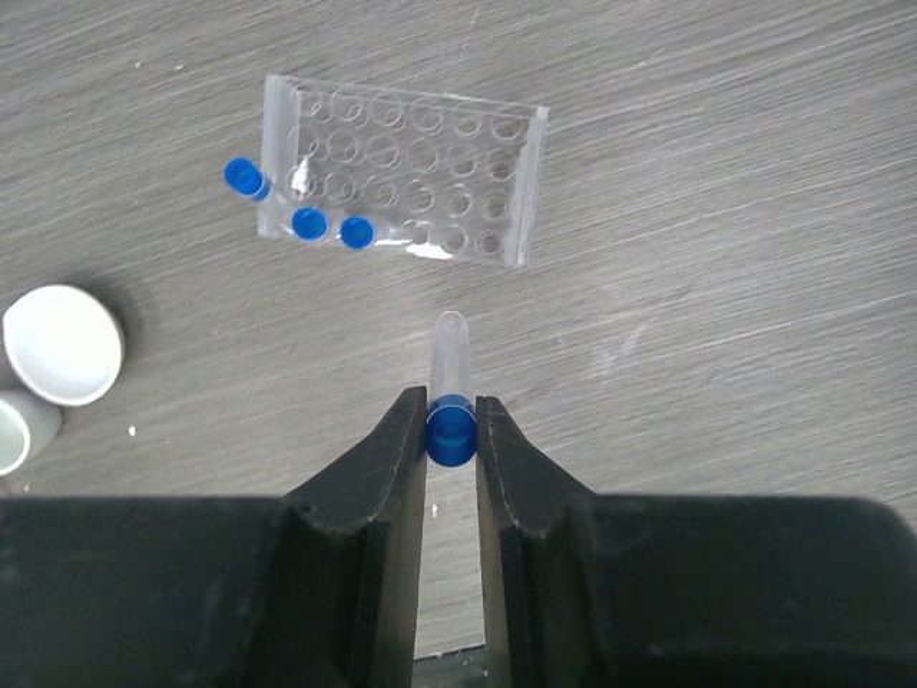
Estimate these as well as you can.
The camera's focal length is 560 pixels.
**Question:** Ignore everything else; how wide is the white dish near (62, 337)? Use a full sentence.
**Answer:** The physical width of the white dish near (62, 337) comes out to 0.064 metres.

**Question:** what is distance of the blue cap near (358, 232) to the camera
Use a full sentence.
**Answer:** The estimated depth of the blue cap near (358, 232) from the camera is 0.219 metres.

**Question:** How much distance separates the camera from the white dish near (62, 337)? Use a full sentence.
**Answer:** The distance between the lens and the white dish near (62, 337) is 0.308 metres.

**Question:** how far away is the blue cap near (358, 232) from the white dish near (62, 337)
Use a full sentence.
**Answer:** A straight line from the white dish near (62, 337) to the blue cap near (358, 232) would be 0.206 metres long.

